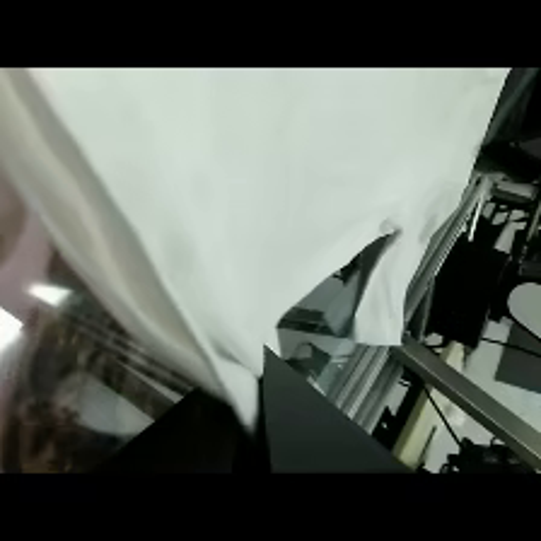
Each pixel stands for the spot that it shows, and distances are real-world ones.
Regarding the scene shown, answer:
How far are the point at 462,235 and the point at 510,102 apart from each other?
0.756ft

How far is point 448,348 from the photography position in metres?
1.015

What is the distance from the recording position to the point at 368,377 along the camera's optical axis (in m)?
0.624

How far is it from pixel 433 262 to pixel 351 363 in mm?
211

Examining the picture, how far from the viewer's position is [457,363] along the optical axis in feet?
3.711

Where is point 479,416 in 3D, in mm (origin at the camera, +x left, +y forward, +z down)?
(-233, 594, 141)

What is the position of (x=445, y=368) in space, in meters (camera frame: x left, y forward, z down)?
(-0.214, 0.641, 0.098)

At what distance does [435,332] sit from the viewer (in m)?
0.821

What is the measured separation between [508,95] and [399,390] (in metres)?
0.446

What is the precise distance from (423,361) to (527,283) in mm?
201

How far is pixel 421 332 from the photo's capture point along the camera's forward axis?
0.802 m

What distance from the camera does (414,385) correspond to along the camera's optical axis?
2.908 feet

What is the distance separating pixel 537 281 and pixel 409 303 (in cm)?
17.7

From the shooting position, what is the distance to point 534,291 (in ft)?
2.395

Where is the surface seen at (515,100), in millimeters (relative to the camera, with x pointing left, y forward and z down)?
(-408, 899, -278)

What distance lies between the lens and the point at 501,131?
2.961 ft

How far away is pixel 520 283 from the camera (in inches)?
28.93
